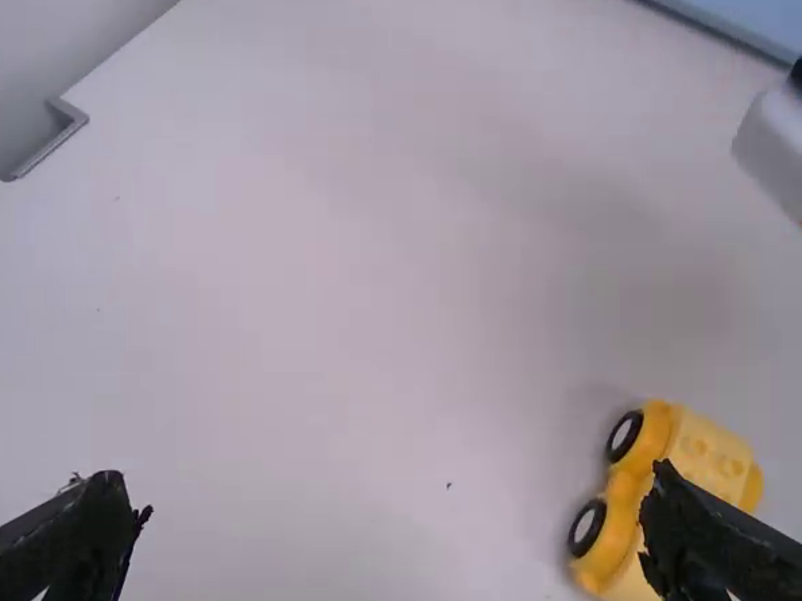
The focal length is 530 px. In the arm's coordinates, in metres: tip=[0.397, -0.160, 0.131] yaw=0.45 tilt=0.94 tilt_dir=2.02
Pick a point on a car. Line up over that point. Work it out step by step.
Car: pixel (708, 448)
Going straight down, the gripper lands at: (386, 553)
Offset right in the picture ≈ 0.141 m
Offset up in the picture ≈ 0.039 m
Picture right, in the arm's axes = (cos(yaw), sin(yaw)) = (cos(0.45), sin(0.45)) = (0.900, 0.435)
Picture up, in the arm's axes = (-sin(yaw), cos(yaw)) = (-0.435, 0.900)
Move = offset right * picture right + offset up * picture up = 0.141 * (0.900, 0.435) + 0.039 * (-0.435, 0.900) = (0.110, 0.096) m
Target = tip + move = (0.397, -0.160) + (0.110, 0.096) = (0.507, -0.064) m
Length of the move = sqrt(0.110^2 + 0.096^2) = 0.146 m
Lined up before the move (within 0.02 m)? 0.146 >= 0.02, so no
